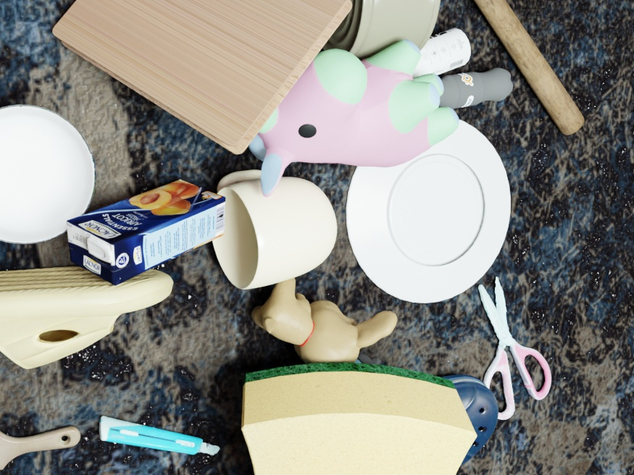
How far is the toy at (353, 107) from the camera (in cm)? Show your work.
Edges: (252, 152), (451, 107)
True size ≈ 19.0 cm
Size in the image = √((451 − 252)² + (152 − 107)²) = 204 px
Focal length ≈ 660 px
Distance = focal length × true size / size in the image = 660 × 19.0 / 204 = 61.5 cm
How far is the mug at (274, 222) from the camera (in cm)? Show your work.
Edges: (212, 242), (335, 242)
True size ≈ 11.8 cm
Size in the image = 335 − 212 = 123 px
Distance = focal length × true size / size in the image = 660 × 11.8 / 123 = 63.3 cm
